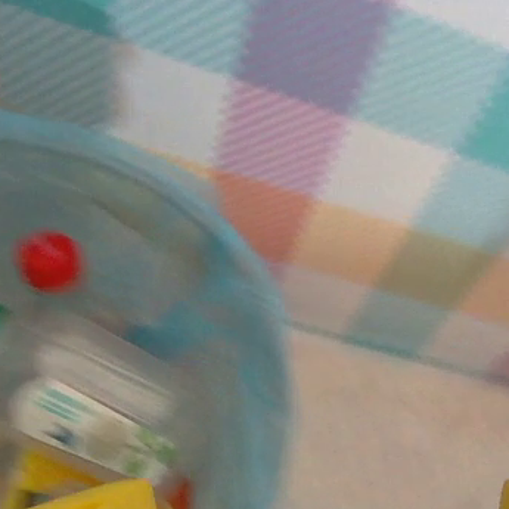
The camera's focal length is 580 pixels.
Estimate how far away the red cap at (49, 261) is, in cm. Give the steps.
Actual span ≈ 3.1 cm
Endpoints: (18, 261), (81, 261)
Span in pixels = 81 - 18 = 63 px
Depth = focal length · actual span / span in pixels = 580 · 3.1 / 63 = 28.5 cm
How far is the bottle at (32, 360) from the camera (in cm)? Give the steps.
Actual span ≈ 6.2 cm
Endpoints: (3, 429), (54, 310)
Span in pixels = √((54 - 3)² + (429 - 310)²) = 129 px
Depth = focal length · actual span / span in pixels = 580 · 6.2 / 129 = 27.9 cm
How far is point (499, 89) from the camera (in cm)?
40.0
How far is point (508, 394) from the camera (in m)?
0.649
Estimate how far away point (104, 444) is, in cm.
26.9
